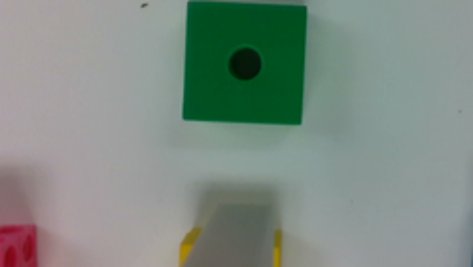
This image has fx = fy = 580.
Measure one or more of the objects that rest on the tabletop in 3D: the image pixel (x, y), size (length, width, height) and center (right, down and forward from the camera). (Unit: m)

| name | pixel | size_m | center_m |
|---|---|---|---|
| green cube | [245, 63] | [0.059, 0.059, 0.029] | [0.006, -0.037, 0.301] |

